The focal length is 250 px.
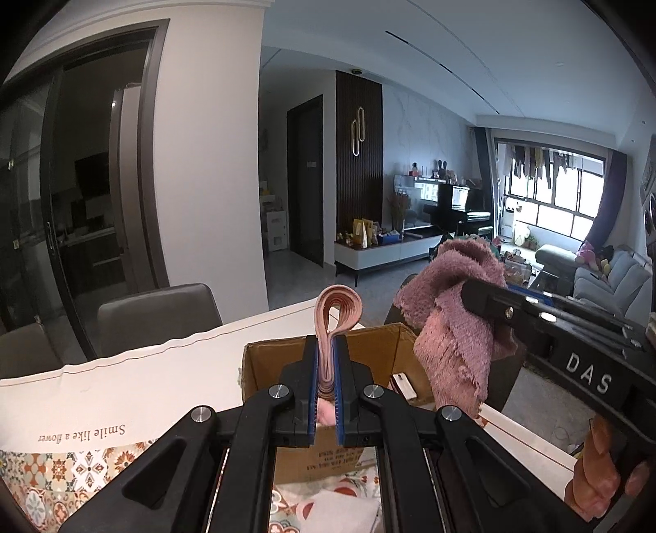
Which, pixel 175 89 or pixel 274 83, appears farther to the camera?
pixel 274 83

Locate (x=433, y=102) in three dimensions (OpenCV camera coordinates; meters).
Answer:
(1.546, -2.513, 2.685)

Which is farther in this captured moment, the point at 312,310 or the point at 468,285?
the point at 312,310

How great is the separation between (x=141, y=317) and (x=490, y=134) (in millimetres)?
5218

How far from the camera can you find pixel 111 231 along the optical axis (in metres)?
2.185

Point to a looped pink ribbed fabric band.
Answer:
[337, 312]

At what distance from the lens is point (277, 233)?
3572 millimetres

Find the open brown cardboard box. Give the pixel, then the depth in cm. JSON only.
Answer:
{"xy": [266, 361], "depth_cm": 32.7}

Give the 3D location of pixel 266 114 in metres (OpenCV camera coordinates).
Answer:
(-0.928, -2.618, 3.319)

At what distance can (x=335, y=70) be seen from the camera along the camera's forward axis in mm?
1965

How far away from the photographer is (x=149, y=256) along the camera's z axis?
3.706 ft

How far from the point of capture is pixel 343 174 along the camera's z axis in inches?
96.54

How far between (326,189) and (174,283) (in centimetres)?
193.9

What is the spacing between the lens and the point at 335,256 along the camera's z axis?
2.748 meters

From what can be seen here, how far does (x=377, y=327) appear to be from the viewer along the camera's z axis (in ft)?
1.148

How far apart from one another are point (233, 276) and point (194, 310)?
84.7 centimetres

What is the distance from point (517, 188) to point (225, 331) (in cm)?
560.0

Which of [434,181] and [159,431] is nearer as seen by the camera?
[159,431]

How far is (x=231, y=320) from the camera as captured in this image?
1484 mm
